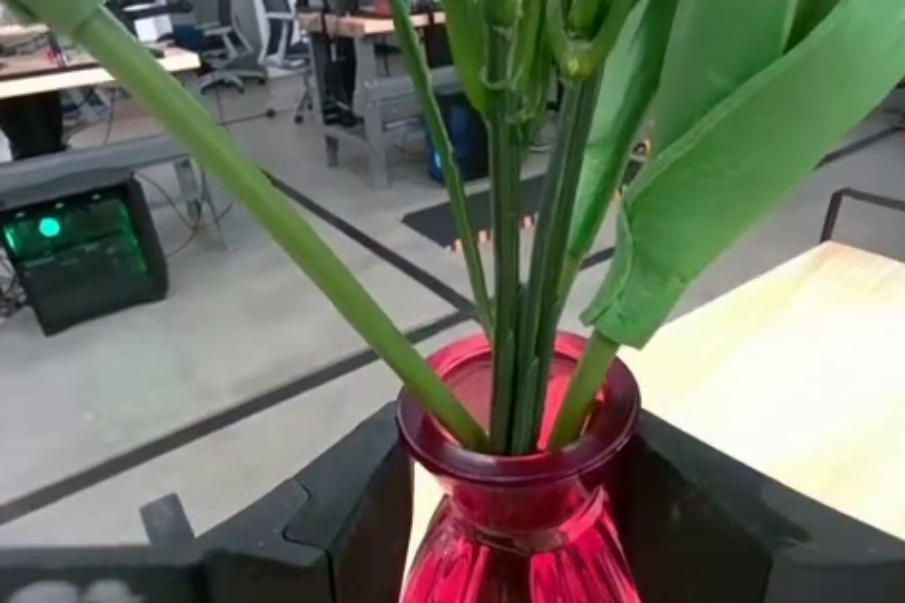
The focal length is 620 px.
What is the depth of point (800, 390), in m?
0.27
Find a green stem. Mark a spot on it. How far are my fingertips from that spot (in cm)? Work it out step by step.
Where the fingertips would meet: at (516, 431), depth ≈ 11.0 cm
Green stem: at (100, 33), depth ≈ 6.0 cm
Forward = object depth − fingertip depth = 6.0 − 11.0 = -5.0 cm
Right of the fingertips ≈ -4.6 cm
Down from the fingertips ≈ -4.8 cm
Total distance = √(forward² + right² + down²) = √((-5.0)² + (-4.6)² + (-4.8)²) = 8.3 cm
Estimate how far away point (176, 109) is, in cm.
6.6
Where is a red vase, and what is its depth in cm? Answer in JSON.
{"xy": [520, 590], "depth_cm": 9.8}
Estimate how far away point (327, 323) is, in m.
2.30
